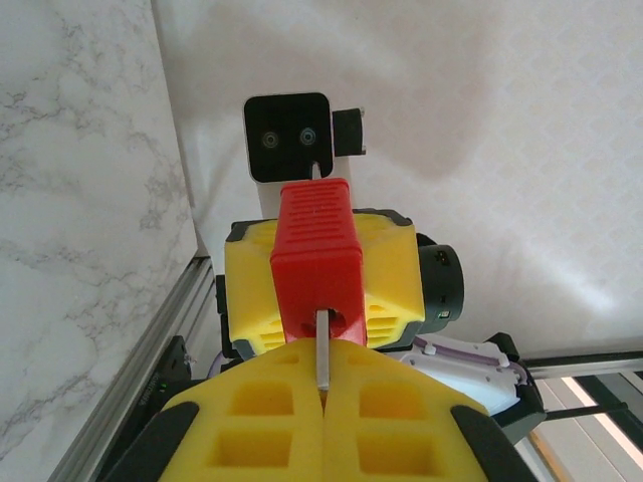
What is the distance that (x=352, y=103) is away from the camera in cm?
61.7

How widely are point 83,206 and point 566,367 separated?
877 millimetres

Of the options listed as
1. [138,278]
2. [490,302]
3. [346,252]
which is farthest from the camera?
[490,302]

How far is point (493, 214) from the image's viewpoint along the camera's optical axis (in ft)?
2.29

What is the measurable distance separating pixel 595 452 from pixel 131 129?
3.51 metres

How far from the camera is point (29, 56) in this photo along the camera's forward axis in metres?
0.27

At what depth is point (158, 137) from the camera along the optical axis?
1.640ft

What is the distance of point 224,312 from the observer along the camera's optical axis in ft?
0.61

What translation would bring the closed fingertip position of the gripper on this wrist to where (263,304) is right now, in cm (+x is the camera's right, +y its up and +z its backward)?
(-1.9, 0.9, -2.9)

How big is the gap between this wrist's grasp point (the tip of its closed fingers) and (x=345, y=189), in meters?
0.05

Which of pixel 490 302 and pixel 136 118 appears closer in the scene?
pixel 136 118

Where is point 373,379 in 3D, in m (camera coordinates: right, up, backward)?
(0.010, -0.026, -0.072)

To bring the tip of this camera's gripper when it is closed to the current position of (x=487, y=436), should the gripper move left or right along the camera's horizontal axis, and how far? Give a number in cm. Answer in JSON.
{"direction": "right", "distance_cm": 2.3}

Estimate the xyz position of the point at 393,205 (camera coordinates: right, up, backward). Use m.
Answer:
(0.127, 0.059, -0.684)

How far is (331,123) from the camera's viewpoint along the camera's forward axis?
0.19 metres

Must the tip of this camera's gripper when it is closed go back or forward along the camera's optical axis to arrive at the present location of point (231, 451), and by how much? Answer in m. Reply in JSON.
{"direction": "back", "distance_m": 0.036}

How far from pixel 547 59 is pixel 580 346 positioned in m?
0.58

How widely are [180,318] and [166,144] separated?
23.6 cm

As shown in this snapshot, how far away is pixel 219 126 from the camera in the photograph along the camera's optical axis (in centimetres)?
61.6

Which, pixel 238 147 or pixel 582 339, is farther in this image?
pixel 582 339

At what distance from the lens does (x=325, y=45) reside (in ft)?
1.91

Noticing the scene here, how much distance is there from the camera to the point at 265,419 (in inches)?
2.37

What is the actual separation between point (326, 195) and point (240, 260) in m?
0.04

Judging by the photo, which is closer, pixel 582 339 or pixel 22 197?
pixel 22 197

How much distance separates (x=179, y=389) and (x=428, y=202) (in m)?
0.49

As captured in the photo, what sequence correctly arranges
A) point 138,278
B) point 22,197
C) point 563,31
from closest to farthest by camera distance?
point 22,197, point 138,278, point 563,31

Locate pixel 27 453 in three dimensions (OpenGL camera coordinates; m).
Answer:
(-0.182, -0.133, -0.243)
